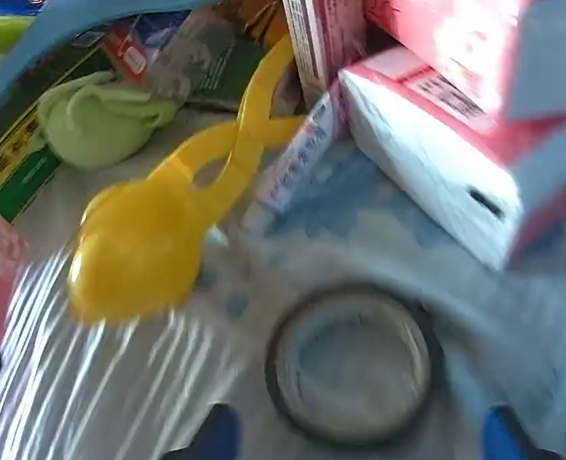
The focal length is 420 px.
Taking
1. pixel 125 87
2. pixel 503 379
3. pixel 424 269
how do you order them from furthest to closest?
pixel 125 87
pixel 424 269
pixel 503 379

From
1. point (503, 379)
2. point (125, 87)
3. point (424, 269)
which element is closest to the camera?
point (503, 379)

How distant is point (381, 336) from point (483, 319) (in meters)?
0.04

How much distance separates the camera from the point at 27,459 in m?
0.15

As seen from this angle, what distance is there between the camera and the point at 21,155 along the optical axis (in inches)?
8.76

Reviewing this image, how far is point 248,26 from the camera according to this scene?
0.656ft

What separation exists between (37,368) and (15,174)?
0.408ft

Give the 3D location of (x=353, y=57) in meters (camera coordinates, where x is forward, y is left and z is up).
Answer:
(0.165, -0.027, 0.074)

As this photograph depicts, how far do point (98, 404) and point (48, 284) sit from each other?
8.1cm

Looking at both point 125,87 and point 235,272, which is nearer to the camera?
point 235,272

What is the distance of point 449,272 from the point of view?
14.4 centimetres

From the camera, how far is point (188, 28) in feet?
0.62

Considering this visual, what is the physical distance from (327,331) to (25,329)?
16.3 cm

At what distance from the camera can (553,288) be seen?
12.9 centimetres

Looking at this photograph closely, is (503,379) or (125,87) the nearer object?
(503,379)

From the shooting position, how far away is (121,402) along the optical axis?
0.492ft

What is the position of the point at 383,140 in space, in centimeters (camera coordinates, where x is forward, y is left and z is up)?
(15.7, -3.8, 3.6)

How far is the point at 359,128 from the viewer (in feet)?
0.55

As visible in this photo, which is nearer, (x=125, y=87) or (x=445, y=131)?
(x=445, y=131)

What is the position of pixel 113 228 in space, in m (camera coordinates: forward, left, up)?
(0.137, 0.059, 0.002)

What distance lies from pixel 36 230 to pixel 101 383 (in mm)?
124

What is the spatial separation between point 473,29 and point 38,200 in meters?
0.26

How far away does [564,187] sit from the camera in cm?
12.2
